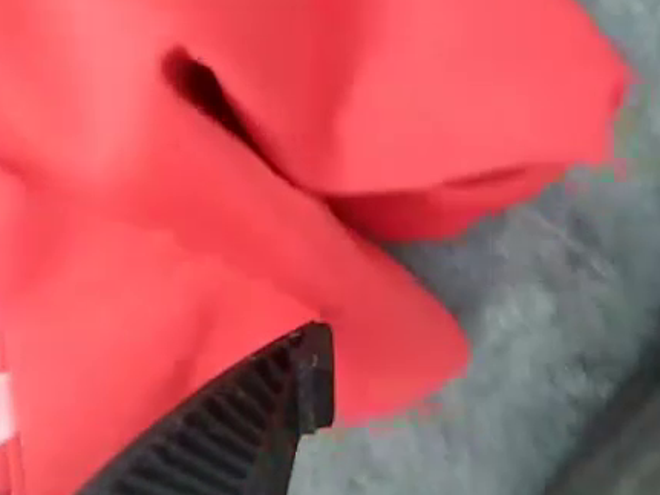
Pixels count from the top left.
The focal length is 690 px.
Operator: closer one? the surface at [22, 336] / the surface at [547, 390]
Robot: surface at [22, 336]
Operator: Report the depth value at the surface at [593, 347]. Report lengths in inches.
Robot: 8.6
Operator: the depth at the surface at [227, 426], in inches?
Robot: 4.1
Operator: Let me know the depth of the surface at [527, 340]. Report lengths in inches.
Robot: 8.5
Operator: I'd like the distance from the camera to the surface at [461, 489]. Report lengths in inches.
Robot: 9.0
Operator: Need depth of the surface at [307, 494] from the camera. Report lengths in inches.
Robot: 8.9
